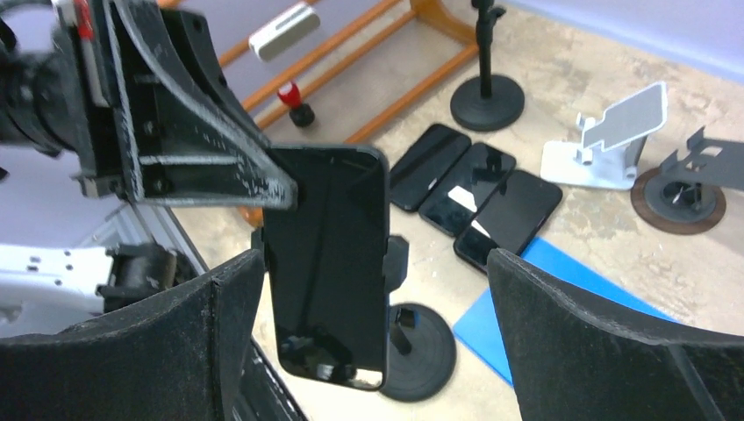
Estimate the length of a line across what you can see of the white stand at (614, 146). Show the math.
True span ≈ 14.8 cm
Endpoints: (541, 177), (658, 129)
Span in the image = √((658 − 541)² + (177 − 129)²) = 126 px
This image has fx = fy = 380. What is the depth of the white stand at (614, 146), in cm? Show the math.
Distance = focal length × true span ÷ span in the image = 380 × 14.8 ÷ 126 = 44.6 cm
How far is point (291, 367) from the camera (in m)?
0.229
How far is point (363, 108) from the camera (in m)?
0.654
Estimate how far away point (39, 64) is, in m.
0.196
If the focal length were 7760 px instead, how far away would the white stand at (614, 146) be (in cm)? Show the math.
Distance = focal length × true span ÷ span in the image = 7760 × 14.8 ÷ 126 = 911.5 cm
